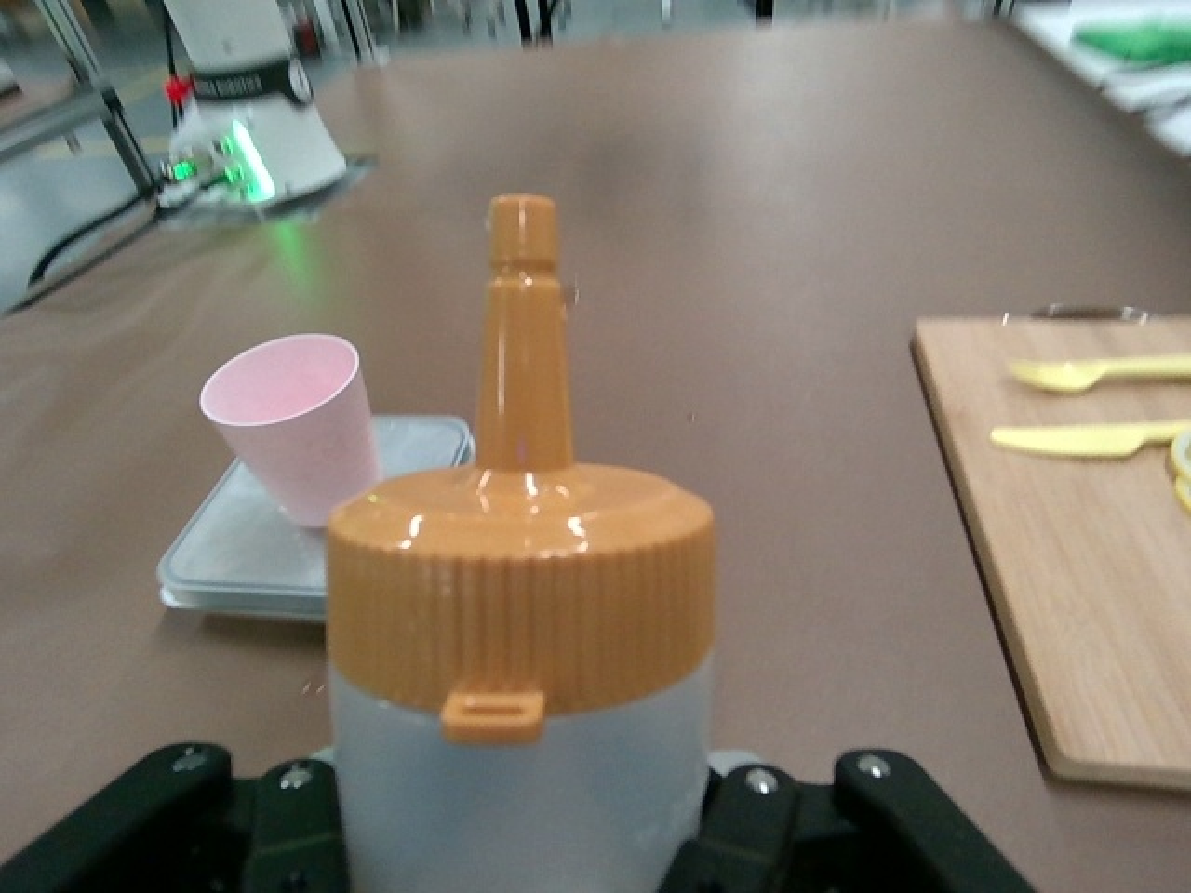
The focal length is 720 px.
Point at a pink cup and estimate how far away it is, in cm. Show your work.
Position in the image: (294, 454)
Endpoints: (248, 466), (360, 373)
Apparent size = √((360 − 248)² + (466 − 373)²) = 146 px
Physical size ≈ 7.1 cm
Distance from the camera = focal length × physical size ÷ apparent size = 720 × 7.1 ÷ 146 = 35.0 cm
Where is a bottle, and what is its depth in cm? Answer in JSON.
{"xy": [523, 594], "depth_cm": 7.9}
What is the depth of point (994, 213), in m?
0.68
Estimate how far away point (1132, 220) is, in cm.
64.2
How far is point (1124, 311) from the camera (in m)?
0.52
